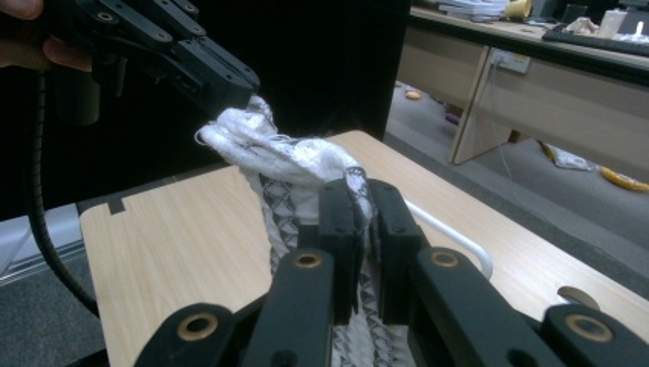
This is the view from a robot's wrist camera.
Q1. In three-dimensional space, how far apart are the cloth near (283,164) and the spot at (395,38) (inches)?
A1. Roughly 54.7 inches in a straight line.

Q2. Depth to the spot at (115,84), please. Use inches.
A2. About 6.8 inches from the camera.

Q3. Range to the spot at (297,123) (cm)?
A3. Close to 157.2 centimetres.

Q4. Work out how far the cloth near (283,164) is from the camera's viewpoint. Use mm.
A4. Estimated at 111 millimetres.

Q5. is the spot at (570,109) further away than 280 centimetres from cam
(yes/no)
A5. no

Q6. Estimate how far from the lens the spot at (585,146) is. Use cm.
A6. Somewhere near 137.1 centimetres.

